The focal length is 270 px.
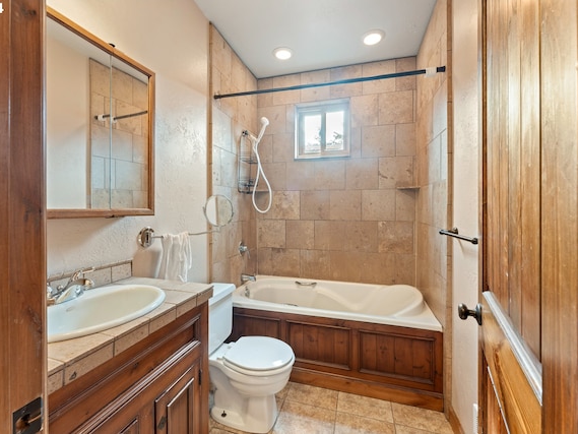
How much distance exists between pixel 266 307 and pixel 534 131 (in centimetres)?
204

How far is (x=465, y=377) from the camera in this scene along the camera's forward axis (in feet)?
4.97

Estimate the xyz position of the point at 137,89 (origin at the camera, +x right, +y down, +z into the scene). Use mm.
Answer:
(-841, -704, 1459)

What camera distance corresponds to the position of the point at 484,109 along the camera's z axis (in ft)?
2.57

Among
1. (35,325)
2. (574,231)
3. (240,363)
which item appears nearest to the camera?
(574,231)

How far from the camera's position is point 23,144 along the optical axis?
14.7 inches

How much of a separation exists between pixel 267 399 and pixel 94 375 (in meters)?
1.20

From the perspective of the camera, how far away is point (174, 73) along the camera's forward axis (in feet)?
5.85

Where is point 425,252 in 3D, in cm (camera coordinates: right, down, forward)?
(120, 31, 239)

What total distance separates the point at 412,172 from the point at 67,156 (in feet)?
8.91

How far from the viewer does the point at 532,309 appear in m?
0.46

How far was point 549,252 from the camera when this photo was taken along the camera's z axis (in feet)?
1.28

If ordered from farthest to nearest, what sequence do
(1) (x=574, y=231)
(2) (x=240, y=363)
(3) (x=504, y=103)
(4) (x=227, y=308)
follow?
(4) (x=227, y=308)
(2) (x=240, y=363)
(3) (x=504, y=103)
(1) (x=574, y=231)

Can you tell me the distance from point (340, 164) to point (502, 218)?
2.36m

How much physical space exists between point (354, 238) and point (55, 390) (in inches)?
102

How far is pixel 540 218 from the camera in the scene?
1.37 ft

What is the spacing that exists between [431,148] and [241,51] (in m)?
1.96

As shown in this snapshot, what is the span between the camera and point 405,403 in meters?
1.91

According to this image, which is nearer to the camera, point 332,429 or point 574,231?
point 574,231

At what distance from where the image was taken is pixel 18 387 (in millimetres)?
363

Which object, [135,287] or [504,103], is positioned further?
[135,287]

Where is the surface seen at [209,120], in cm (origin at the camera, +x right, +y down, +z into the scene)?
(-66, -80, 219)

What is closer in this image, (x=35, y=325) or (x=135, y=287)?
(x=35, y=325)
